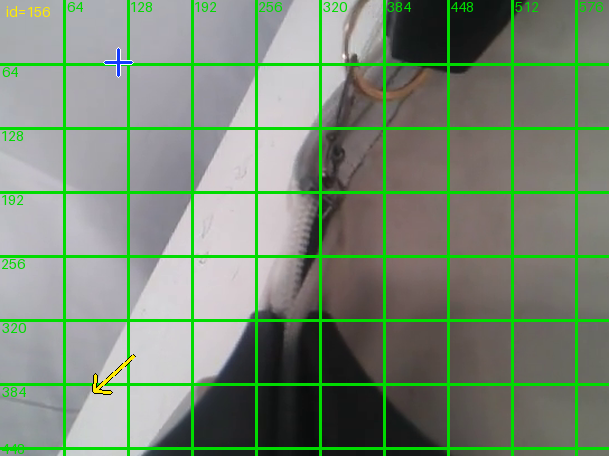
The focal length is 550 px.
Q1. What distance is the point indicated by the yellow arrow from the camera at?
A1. About 39.4 centimetres.

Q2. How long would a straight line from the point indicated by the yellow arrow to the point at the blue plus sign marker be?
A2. My estimate is 23.3 centimetres.

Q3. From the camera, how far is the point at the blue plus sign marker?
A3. Around 37.2 centimetres.

